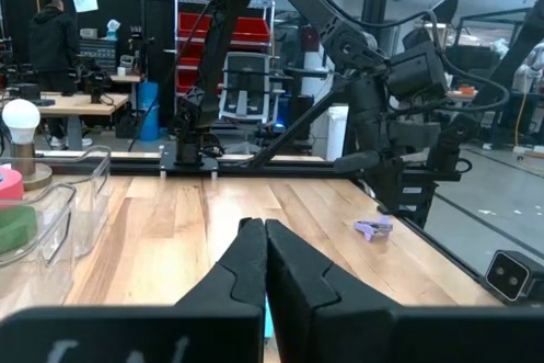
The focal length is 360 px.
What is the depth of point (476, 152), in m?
4.477
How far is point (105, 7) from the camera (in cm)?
350.7
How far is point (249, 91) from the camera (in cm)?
348.0
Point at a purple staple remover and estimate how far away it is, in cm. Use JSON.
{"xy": [380, 227], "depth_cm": 54.1}
